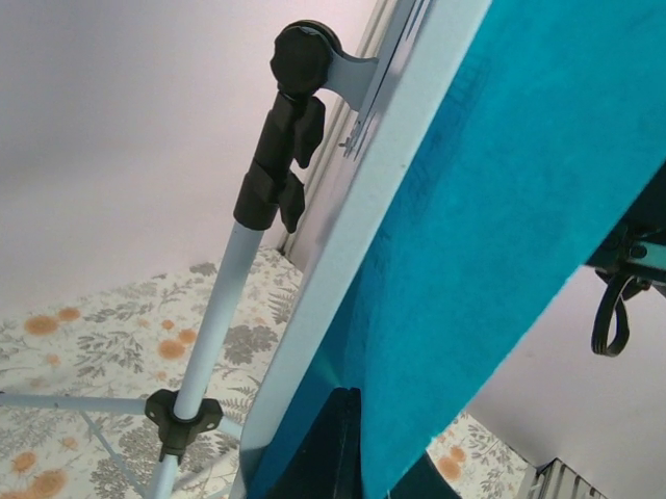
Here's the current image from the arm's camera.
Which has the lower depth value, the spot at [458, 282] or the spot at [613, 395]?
The spot at [458, 282].

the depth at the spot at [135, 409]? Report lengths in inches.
17 inches.

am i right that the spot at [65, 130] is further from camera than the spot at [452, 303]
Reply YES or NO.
YES.

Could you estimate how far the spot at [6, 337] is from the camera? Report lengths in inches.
25 inches.

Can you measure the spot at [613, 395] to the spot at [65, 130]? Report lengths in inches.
36 inches.

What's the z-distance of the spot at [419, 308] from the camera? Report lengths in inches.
3 inches.

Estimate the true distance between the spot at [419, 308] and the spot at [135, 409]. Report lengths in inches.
17 inches.

